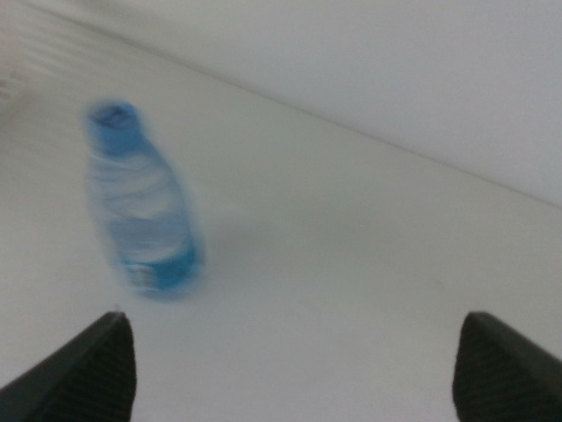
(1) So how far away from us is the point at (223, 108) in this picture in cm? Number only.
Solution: 58
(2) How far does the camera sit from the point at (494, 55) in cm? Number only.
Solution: 45
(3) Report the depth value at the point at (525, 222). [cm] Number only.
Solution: 50
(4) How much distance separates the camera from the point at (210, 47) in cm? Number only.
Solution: 62
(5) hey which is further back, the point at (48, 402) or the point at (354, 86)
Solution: point at (354, 86)
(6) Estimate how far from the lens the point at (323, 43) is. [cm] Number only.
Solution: 53
